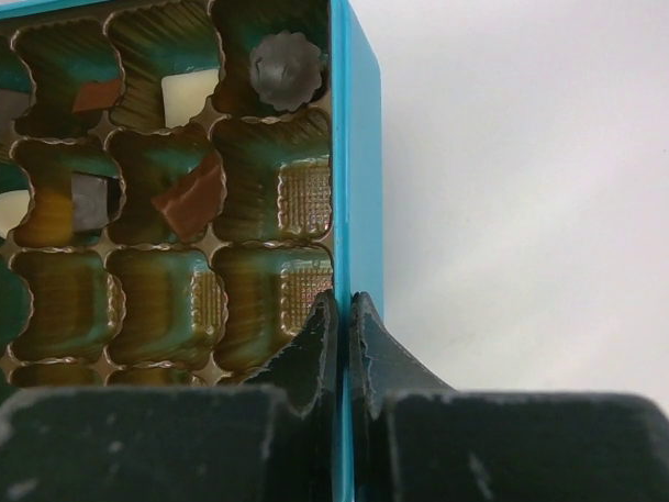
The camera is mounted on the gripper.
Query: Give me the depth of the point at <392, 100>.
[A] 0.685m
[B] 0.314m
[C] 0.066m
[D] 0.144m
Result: [B]
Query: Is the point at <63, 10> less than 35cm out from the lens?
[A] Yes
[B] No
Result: [A]
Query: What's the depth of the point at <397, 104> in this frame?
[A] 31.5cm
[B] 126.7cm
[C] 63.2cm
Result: [A]
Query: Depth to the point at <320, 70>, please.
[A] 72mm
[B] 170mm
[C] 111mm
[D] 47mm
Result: [B]
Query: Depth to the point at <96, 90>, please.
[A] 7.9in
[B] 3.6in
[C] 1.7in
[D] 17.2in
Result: [A]
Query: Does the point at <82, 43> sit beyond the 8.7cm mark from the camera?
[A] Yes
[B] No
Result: [A]
